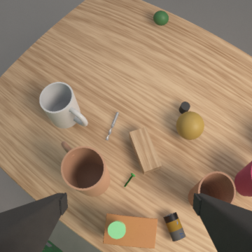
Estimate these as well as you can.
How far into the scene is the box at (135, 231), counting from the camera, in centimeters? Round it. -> 33 cm
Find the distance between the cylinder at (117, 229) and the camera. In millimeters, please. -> 280 mm
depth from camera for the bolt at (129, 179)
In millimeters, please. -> 422 mm
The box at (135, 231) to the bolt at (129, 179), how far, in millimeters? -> 113 mm
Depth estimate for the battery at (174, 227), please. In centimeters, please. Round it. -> 37 cm
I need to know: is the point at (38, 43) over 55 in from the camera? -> No
